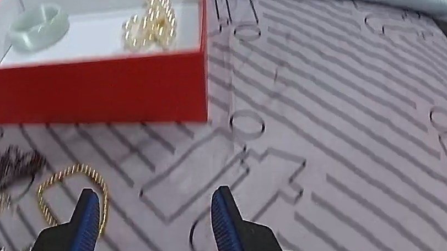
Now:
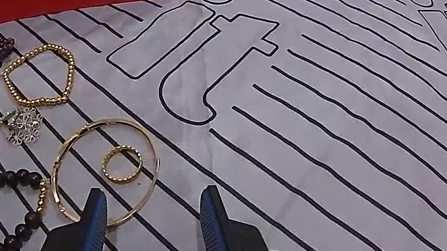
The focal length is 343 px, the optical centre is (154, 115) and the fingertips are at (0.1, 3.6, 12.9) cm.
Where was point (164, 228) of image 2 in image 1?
out of view
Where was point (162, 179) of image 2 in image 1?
out of view
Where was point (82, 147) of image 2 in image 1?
out of view
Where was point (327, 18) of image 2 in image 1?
[351, 154]
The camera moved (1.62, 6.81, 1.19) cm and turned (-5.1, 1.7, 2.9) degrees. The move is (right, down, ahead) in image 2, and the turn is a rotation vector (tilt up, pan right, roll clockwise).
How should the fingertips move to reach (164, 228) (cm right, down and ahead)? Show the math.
Match in image 1: out of view, so can't triangulate
Depth ≈ 14.6 cm
Right of the camera ≈ 0.4 cm
Down from the camera ≈ 5.0 cm
From the fingertips = (right, down, depth) − fingertips = (0.4, 5.0, 14.6) − (0.1, 3.6, 12.9) = (0.3, 1.4, 1.7) cm
If I closed now, would that point be between the fingertips? maybe
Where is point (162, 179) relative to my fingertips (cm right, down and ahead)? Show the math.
Match in image 1: out of view, so can't triangulate
Depth ≈ 16.0 cm
Right of the camera = (x − centre x) × depth / focal length = (162 − 154) × 16.0 / 343 = 0.4 cm
Down from the camera = (y − centre y) × depth / focal length = (179 − 115) × 16.0 / 343 = 3.0 cm
From the fingertips = (right, down, depth) − fingertips = (0.4, 3.0, 16.0) − (0.1, 3.6, 12.9) = (0.3, -0.6, 3.1) cm
If I closed now, would that point be between the fingertips? no
